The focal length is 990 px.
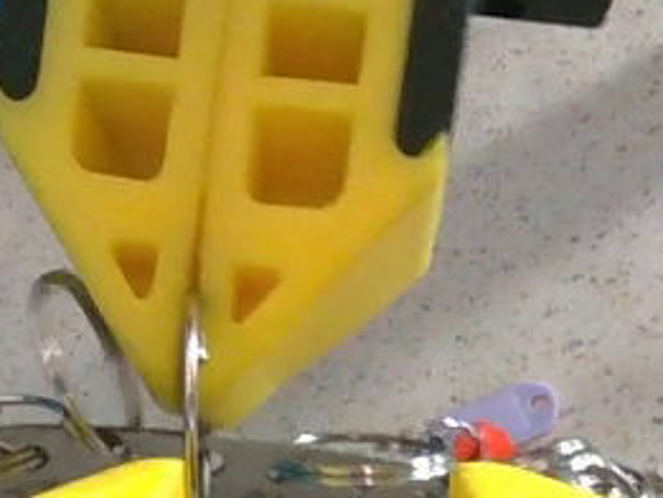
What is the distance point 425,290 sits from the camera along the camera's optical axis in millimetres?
395

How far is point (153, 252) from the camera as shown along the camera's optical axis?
0.339ft

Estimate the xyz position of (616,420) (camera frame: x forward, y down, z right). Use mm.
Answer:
(328, 55, 92)

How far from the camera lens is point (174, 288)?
10.2cm

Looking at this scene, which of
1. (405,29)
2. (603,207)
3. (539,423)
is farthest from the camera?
(603,207)

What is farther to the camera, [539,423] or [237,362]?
[539,423]

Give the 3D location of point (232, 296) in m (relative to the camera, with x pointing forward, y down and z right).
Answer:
(0.103, 0.005, -0.010)

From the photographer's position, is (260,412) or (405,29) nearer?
(405,29)

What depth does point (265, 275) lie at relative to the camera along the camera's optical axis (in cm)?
10.3

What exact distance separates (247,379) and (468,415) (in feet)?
0.840

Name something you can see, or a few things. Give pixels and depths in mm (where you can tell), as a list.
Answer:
- lilac key [524, 407]: 344 mm
- keyring [194, 395]

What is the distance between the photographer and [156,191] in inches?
4.00

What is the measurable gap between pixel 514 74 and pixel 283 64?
0.363 meters

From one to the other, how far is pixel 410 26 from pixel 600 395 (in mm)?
259

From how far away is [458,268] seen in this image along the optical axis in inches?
15.59

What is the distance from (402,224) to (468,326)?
278mm

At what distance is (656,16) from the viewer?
43.8cm

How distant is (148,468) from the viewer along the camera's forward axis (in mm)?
88
